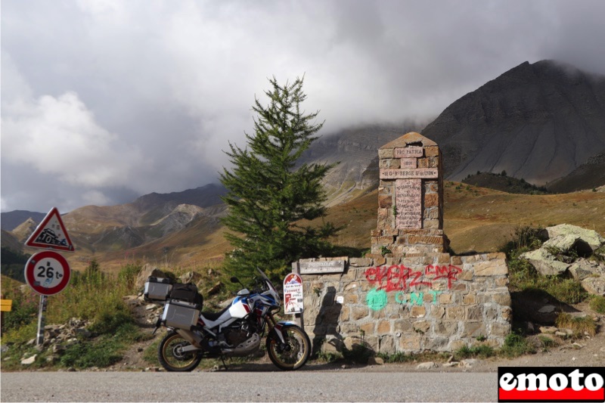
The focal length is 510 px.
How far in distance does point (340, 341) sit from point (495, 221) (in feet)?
80.9

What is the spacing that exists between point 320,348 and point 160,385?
4463 mm

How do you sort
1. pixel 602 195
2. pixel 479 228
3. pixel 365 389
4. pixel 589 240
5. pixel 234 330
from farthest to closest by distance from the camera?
pixel 602 195 → pixel 479 228 → pixel 589 240 → pixel 234 330 → pixel 365 389

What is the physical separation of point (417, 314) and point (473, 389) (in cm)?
407

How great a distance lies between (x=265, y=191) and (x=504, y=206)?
84.9 ft

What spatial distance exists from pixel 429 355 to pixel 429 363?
55 centimetres

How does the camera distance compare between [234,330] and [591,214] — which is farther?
[591,214]

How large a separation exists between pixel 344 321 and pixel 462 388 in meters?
4.33

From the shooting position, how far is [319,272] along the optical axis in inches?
397

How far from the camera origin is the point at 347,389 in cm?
549

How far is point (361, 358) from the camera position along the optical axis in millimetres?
9375

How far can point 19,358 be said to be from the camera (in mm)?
9359

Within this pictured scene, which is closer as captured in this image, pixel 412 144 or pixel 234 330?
pixel 234 330

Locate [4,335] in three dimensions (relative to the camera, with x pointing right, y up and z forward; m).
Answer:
(-6.33, -2.84, 10.91)

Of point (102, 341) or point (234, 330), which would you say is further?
point (102, 341)

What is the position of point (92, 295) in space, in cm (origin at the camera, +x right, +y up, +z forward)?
(-501, -224, 1229)

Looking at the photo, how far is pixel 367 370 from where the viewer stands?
27.8 ft

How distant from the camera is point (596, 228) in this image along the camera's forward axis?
2058 cm

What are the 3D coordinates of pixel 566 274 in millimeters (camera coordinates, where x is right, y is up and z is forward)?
(6082, -1688, 11844)

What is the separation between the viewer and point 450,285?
31.3 ft

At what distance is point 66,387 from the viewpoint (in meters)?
5.54

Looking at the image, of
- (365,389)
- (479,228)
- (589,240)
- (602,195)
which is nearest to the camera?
(365,389)

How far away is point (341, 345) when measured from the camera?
9.60 meters
